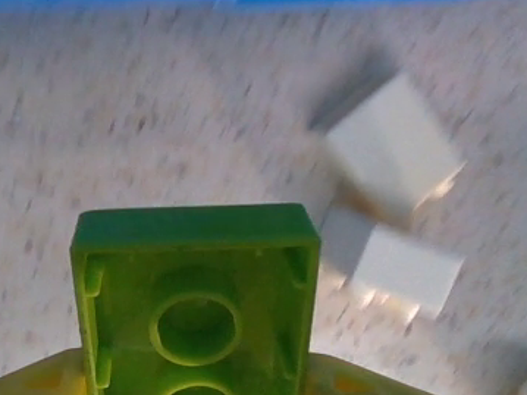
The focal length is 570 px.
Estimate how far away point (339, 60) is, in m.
0.186
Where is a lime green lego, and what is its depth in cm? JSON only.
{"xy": [194, 295], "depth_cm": 7.8}
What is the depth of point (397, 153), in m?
0.177
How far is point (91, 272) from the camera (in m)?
0.077
